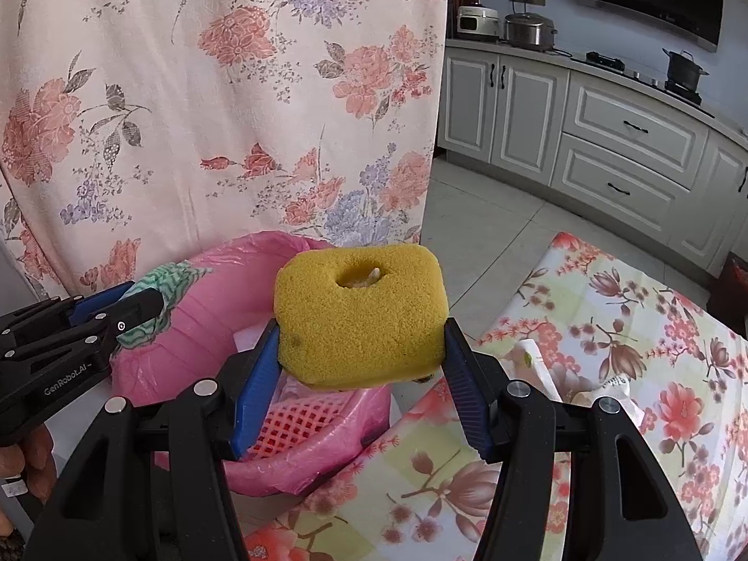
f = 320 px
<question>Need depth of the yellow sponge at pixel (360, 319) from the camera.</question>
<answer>Estimated at 4.4 inches.</answer>
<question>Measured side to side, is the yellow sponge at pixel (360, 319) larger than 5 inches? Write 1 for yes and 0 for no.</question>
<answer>0</answer>
